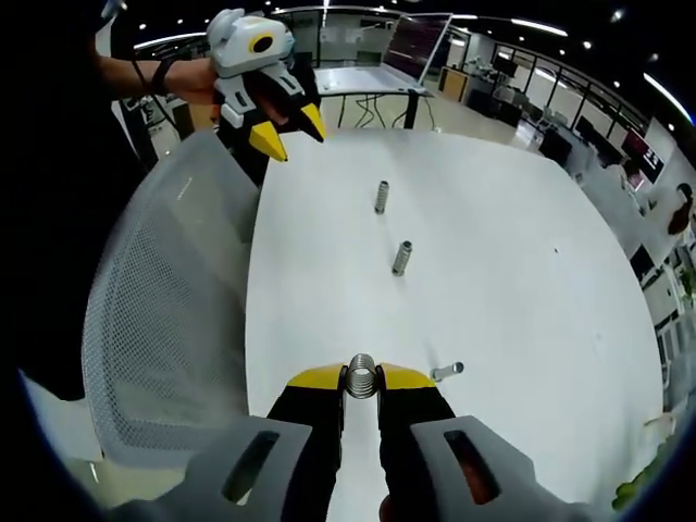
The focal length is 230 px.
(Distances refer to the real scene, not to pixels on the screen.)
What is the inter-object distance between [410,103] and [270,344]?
806 mm

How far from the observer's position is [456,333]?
0.263 metres

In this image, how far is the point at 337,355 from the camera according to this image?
0.244 metres

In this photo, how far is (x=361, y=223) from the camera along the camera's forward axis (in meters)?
0.357

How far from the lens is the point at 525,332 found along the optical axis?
26.3cm

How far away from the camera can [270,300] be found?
27.5 cm

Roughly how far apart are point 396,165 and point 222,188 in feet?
1.155

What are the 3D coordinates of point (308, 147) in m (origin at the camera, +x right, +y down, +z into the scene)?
(-0.117, -0.286, 0.496)

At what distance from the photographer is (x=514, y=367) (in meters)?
0.235

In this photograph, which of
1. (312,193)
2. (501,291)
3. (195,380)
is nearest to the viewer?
(195,380)

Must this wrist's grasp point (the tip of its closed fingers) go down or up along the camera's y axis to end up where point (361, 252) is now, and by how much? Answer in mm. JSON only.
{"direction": "up", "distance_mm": 80}

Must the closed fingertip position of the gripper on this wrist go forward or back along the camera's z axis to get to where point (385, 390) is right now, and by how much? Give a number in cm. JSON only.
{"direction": "back", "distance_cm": 4.0}

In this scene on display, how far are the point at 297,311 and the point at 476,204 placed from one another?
1.274 ft

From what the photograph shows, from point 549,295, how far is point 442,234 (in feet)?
0.768

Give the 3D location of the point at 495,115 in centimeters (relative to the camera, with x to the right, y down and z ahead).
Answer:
(287.2, -311.2, 337.6)

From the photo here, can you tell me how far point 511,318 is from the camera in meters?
0.276

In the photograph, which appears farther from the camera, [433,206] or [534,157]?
[534,157]

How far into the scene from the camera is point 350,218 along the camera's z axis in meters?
0.362

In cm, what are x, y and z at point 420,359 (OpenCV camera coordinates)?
(7.4, 10.8, 24.5)

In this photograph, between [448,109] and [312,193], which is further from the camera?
[448,109]

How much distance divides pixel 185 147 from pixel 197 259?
0.170 metres

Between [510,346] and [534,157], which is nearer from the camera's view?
[510,346]

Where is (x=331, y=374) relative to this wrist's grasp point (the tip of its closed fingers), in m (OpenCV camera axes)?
(-0.016, -0.011, -0.027)

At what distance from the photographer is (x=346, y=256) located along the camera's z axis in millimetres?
320

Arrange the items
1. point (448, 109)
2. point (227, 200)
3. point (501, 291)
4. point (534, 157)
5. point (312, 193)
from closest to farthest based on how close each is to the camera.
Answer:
point (501, 291)
point (227, 200)
point (312, 193)
point (534, 157)
point (448, 109)

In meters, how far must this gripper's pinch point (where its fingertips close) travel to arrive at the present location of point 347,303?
0.156

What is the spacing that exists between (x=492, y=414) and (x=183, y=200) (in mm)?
497
